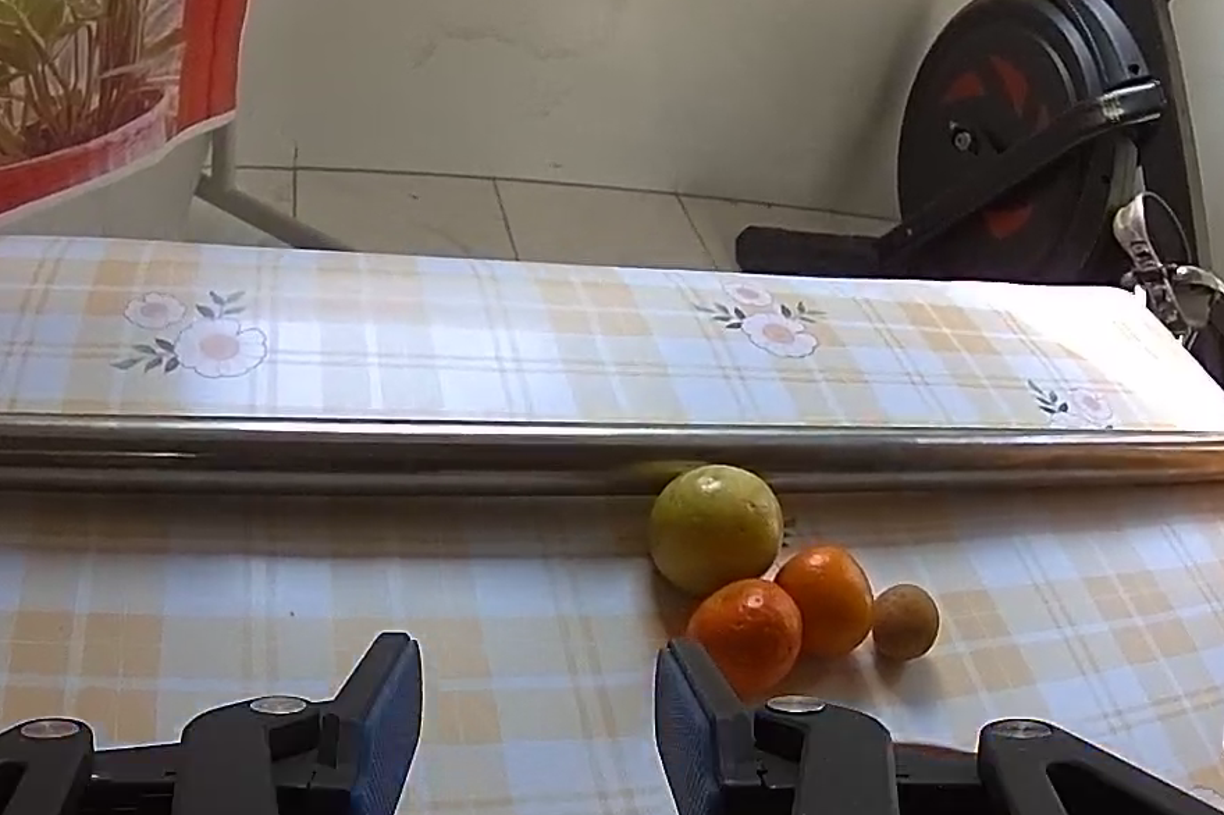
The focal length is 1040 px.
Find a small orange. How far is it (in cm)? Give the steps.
Location: (747, 625)
Edges: (717, 589), (788, 674)
Size in the image = sqrt((788 - 717)^2 + (674 - 589)^2) = 111 px
True size: about 3.6 cm
Depth = focal length * true size / size in the image = 1040 * 3.6 / 111 = 33.7 cm
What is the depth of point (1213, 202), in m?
1.14
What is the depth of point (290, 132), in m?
1.39
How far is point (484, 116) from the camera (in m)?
1.45
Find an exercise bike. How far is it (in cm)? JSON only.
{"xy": [1049, 160], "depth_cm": 111.0}
